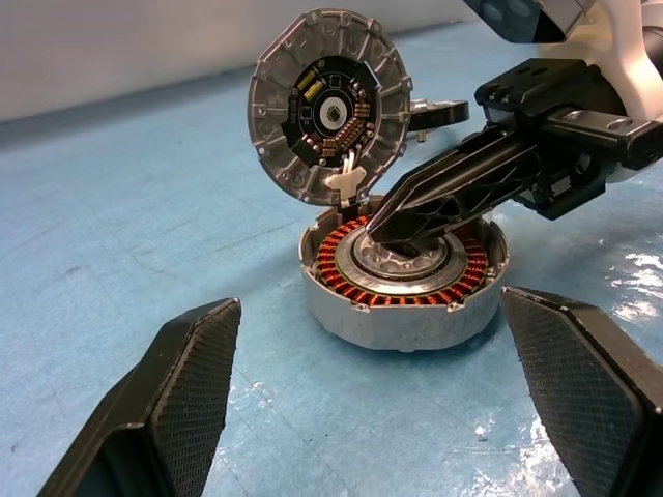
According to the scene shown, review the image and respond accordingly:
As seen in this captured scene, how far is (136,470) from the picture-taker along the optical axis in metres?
0.062

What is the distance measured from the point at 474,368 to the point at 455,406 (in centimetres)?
2.1

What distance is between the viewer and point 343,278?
18.1 centimetres

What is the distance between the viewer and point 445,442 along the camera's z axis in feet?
0.479

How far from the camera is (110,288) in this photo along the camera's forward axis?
23.0 centimetres

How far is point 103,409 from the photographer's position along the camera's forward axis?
0.064 m

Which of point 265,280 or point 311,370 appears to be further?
point 265,280

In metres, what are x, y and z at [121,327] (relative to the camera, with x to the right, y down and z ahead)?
(-0.107, 0.038, 0.206)

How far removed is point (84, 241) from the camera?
269 mm

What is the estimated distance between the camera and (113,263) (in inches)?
9.77

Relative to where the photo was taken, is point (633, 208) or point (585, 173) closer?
point (585, 173)

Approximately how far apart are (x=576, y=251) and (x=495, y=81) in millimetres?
109

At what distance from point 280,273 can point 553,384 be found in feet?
0.545

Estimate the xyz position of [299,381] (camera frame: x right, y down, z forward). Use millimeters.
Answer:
(-14, 55, 172)

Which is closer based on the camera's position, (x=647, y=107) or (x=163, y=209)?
(x=647, y=107)

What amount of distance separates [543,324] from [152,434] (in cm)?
7.8

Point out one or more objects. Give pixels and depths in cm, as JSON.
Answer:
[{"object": "lid", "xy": [329, 104], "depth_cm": 19.8}]

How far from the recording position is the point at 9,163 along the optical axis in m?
0.367
